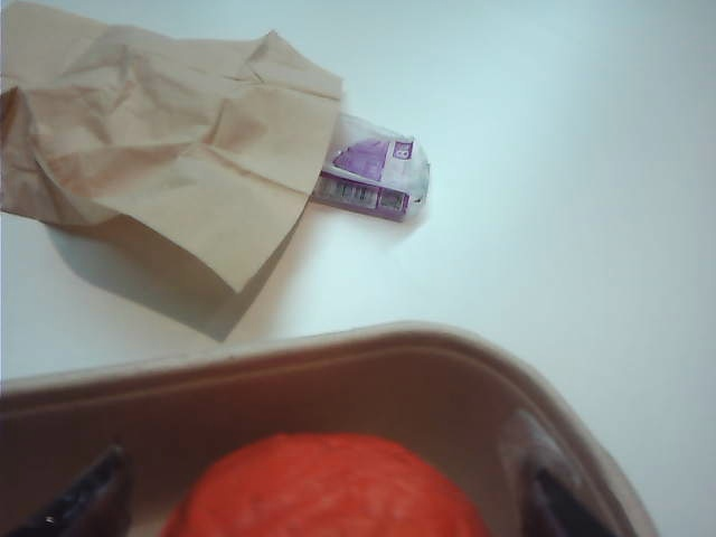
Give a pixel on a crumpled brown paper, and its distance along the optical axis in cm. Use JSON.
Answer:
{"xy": [158, 144], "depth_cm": 20.6}

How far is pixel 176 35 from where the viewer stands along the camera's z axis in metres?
0.324

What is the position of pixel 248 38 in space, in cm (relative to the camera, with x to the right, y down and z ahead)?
(-7.9, -15.5, 34.1)

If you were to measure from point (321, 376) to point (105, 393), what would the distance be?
51 mm

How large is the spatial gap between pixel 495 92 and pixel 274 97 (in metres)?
0.182

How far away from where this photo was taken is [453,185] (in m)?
0.272

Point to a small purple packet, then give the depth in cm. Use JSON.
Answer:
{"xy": [371, 177], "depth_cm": 24.8}

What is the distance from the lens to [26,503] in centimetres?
12.8

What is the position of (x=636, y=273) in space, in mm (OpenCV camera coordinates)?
(132, 2, 251)

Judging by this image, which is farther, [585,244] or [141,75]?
[585,244]

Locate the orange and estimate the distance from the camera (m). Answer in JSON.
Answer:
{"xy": [324, 490], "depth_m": 0.086}

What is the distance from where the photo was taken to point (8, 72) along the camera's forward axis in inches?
9.92

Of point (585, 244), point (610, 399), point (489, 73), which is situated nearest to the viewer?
point (610, 399)

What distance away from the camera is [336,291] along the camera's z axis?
207 millimetres

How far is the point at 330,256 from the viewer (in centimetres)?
21.9

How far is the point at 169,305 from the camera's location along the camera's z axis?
186mm

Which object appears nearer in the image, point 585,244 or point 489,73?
point 585,244

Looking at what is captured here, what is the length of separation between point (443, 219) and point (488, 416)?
12.6cm

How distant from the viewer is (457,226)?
24.9 centimetres
